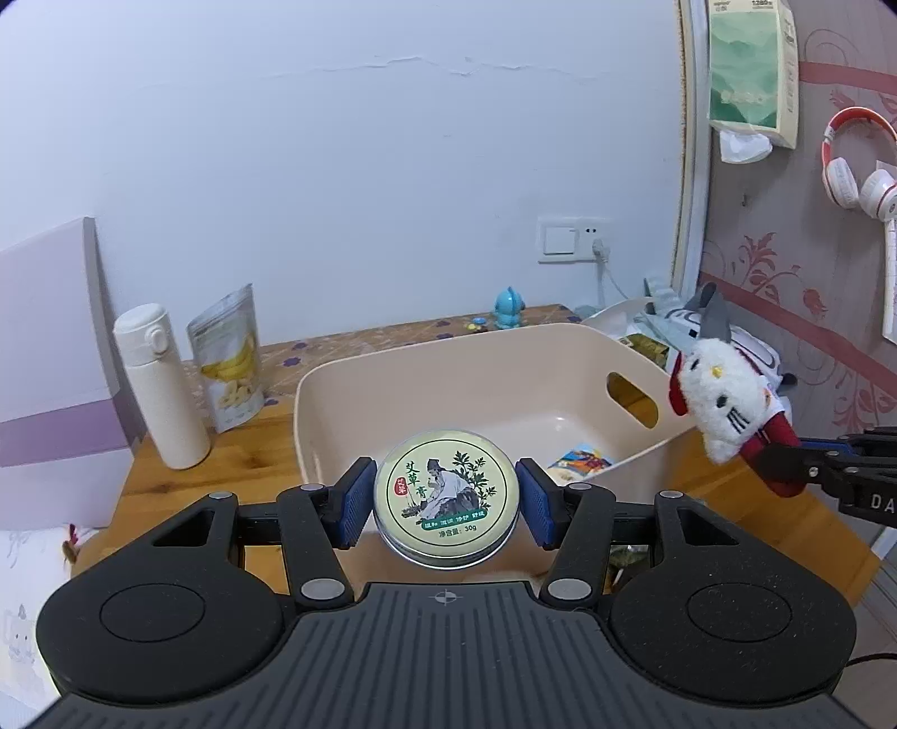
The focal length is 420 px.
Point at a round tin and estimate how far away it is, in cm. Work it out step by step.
Pixel: (447, 492)
Edges: (374, 499), (518, 499)
Apparent size = 518 - 374 = 144 px
True size ~ 4.7 cm
Depth = focal length * true size / apparent size = 420 * 4.7 / 144 = 13.7 cm
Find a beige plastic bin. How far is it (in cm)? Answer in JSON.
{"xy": [531, 388], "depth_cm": 45.2}
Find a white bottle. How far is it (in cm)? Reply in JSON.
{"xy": [144, 340], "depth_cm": 32.7}
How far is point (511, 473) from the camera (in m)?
0.134
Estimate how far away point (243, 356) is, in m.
0.471
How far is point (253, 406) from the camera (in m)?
0.493
